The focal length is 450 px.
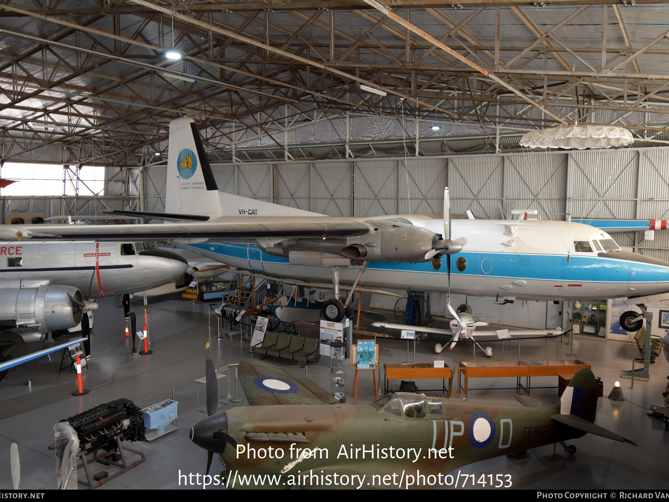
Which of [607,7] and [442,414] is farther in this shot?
[607,7]

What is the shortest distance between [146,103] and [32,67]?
476 cm

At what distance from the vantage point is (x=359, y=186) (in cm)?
2696

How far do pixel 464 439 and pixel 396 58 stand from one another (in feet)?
42.1

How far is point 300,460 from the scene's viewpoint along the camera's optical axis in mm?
6862

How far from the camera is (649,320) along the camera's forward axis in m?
13.3

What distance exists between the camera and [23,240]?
15.2 meters

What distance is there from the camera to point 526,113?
21.2m

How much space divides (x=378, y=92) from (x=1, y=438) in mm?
13573

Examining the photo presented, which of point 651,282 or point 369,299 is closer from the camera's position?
point 651,282

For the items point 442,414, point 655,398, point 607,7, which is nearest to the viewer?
point 442,414

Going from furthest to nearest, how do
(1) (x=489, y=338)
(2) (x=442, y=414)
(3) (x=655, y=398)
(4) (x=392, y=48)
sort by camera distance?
(4) (x=392, y=48) → (1) (x=489, y=338) → (3) (x=655, y=398) → (2) (x=442, y=414)

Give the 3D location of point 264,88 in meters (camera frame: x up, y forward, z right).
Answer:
(9.35, 25.70, -4.02)

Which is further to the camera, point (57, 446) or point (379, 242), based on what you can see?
point (379, 242)

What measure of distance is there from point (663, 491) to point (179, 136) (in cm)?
1850

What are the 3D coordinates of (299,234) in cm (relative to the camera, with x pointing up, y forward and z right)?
(50, 1378, -108)

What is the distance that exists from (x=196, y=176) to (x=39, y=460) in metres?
12.2

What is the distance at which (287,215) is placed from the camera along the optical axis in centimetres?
1869

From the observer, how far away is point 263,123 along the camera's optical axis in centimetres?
2813

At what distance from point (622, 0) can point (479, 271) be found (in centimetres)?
920

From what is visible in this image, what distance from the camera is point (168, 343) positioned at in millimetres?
17029

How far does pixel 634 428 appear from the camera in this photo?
1030 centimetres

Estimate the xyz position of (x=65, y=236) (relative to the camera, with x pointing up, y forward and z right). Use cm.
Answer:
(36, 1122, -668)
